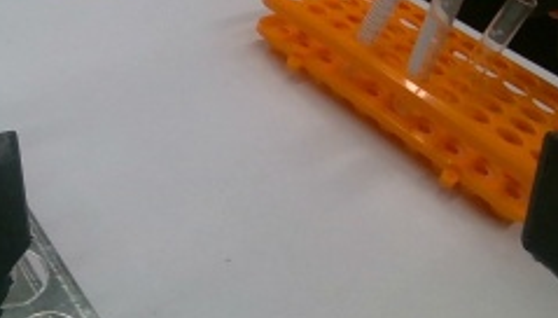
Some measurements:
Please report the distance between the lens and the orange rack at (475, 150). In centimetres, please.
It's 32.0 centimetres away.
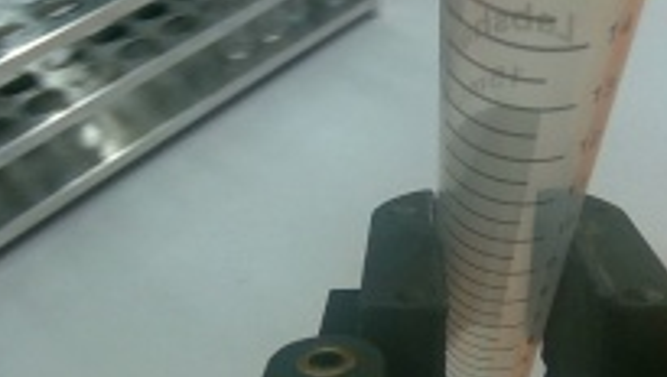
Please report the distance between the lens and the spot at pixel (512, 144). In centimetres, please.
It's 6.7 centimetres away.
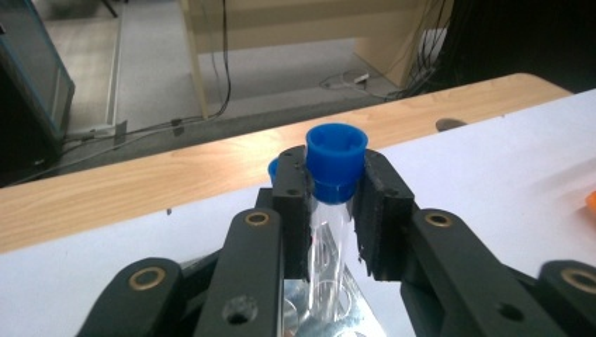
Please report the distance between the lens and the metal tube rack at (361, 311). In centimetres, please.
It's 10.9 centimetres away.
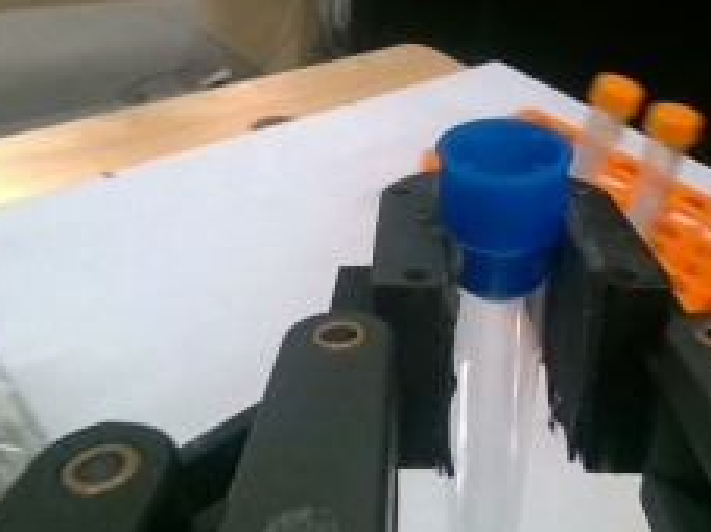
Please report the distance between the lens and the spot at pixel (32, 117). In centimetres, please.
It's 173.6 centimetres away.
